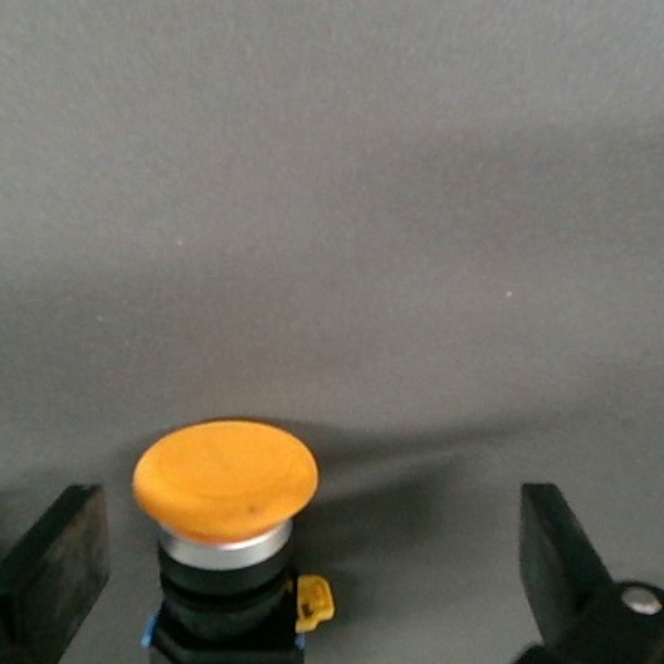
Distance of the yellow-orange-capped button located at [224, 481] from the lens? A rough figure will do.
6 inches
Is the yellow-orange-capped button located at [224, 481] more than 0.8 inches wide, edge to edge?
yes
